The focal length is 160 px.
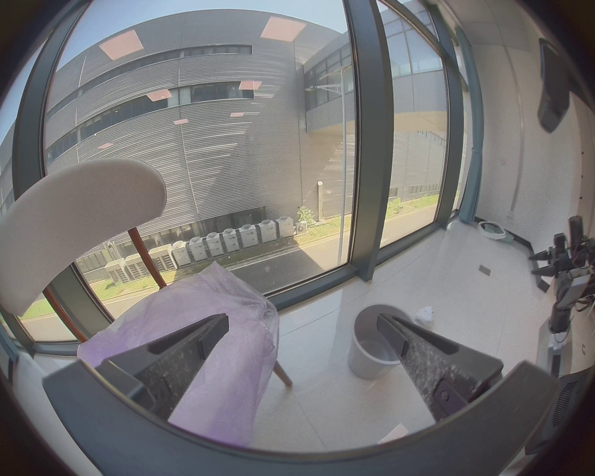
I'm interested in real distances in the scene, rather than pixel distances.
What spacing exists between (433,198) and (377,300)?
1.340 m

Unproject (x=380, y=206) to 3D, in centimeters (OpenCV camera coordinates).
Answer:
(39.2, -14.8, 69.7)

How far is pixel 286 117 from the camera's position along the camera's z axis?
531 mm

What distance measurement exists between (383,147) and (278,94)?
1.571 ft

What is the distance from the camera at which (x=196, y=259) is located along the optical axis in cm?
60.6

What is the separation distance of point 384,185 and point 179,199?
2.745ft

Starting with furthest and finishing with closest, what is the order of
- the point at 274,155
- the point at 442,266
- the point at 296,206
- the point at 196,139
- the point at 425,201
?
1. the point at 425,201
2. the point at 442,266
3. the point at 296,206
4. the point at 274,155
5. the point at 196,139

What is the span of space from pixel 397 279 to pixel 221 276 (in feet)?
3.328

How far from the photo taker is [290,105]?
51.5 centimetres

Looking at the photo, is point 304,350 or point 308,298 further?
point 308,298

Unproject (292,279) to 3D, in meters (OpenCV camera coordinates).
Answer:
(-0.025, 0.224, 0.874)

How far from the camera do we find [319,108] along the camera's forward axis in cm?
56.4

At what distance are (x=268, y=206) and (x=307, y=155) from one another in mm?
273

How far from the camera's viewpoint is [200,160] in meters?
0.471

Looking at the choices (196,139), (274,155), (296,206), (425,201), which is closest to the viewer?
(196,139)

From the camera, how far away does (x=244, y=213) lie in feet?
2.058

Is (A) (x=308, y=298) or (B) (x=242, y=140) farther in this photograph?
(A) (x=308, y=298)

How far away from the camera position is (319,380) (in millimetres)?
474

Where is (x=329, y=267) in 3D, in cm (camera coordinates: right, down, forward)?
(19.9, 17.8, 96.6)

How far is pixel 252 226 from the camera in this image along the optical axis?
0.663 metres

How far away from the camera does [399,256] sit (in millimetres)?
1131

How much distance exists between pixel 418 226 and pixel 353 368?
1.457 meters
